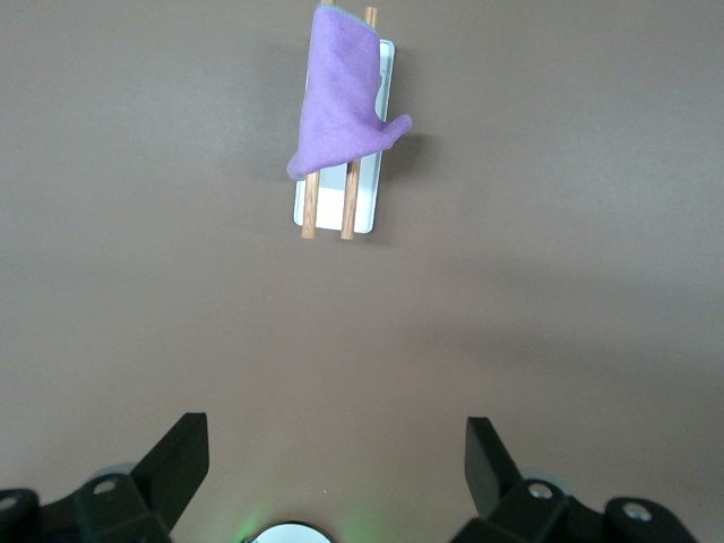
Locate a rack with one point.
column 310, row 207

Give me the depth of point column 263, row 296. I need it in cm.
61.5

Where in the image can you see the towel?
column 335, row 98

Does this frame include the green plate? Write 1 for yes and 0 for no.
0

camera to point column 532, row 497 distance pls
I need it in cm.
10.6

